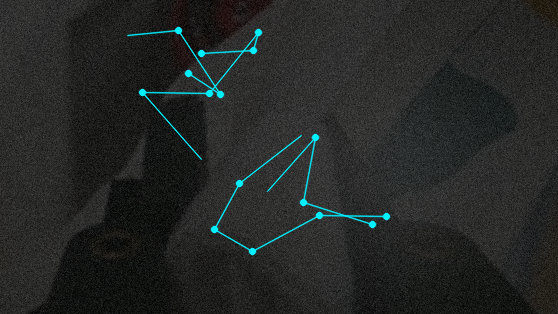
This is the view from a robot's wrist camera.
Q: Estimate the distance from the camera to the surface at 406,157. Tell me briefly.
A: Roughly 9 inches.
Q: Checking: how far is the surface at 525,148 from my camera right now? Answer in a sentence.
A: I'd estimate 9 inches.
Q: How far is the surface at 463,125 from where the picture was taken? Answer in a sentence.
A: The surface at 463,125 sits about 10 inches away.
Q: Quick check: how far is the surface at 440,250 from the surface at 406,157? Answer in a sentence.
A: That's roughly 7 inches.
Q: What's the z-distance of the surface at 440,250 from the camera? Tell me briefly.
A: About 3 inches from the camera.
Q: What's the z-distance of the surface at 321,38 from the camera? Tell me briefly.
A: 4 inches, roughly.
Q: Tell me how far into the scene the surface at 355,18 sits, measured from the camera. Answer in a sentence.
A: It's 4 inches away.
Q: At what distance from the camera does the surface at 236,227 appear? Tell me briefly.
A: Around 3 inches.
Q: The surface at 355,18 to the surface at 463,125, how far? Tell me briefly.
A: Approximately 6 inches.
